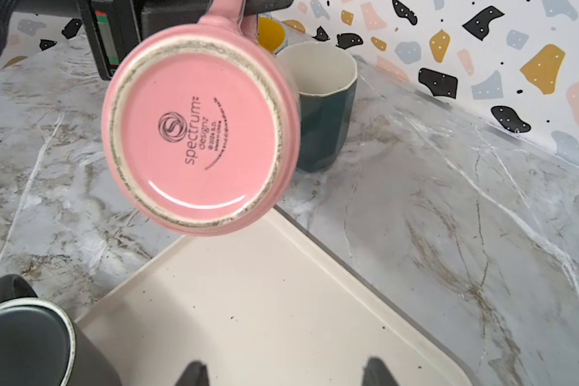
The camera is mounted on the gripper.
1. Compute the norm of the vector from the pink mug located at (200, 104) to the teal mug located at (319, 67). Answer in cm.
27.1
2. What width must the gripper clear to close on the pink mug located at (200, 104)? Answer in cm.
8.5
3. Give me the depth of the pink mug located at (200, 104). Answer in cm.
16.6
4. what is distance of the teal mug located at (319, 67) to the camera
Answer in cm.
42.0
